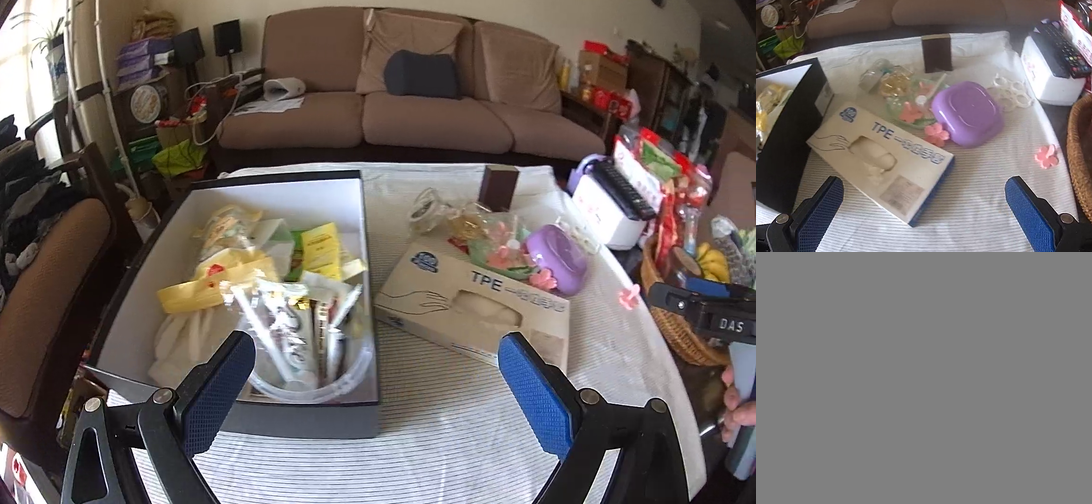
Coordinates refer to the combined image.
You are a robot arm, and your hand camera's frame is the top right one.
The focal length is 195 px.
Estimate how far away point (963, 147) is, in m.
0.336
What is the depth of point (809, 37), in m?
1.054
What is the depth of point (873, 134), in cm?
34.8
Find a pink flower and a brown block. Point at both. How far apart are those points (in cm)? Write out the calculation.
Pink flower: at (937, 132), depth ≈ 33.7 cm
Brown block: at (937, 53), depth ≈ 44.8 cm
Difference across the image ≈ 18.0 cm
Depth difference = 44.8 - 33.7 = 11.1 cm
Total distance = sqrt(difference across the image^2 + depth difference^2) = sqrt(18.0^2 + 11.1^2) = 21.1 cm
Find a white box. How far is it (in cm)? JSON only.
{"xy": [1050, 86], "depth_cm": 33.4}
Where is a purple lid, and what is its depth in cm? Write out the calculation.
Location: (967, 115)
Edge pixels: (948, 86), (987, 140)
Size in the image = sqrt((987 - 948)^2 + (140 - 86)^2) = 67 px
True size ≈ 12.3 cm
Depth = focal length * true size / size in the image = 195 * 12.3 / 67 = 35.8 cm
